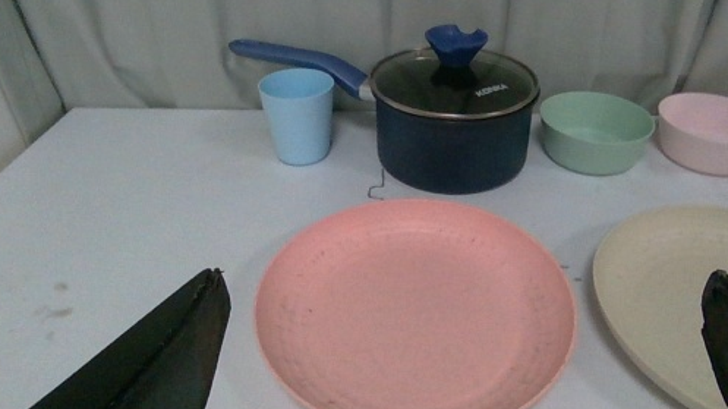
Is the cream-beige plate at [655, 261] closest to the left or right edge of the photo?
=> right
Suppose the arm on whichever side of the frame is closer handles the cream-beige plate at [655, 261]. Is that the right-side arm?
=> yes
From the point of view of a person staring straight into this camera, is the green bowl at [583, 120] toward their left or right?
=> left
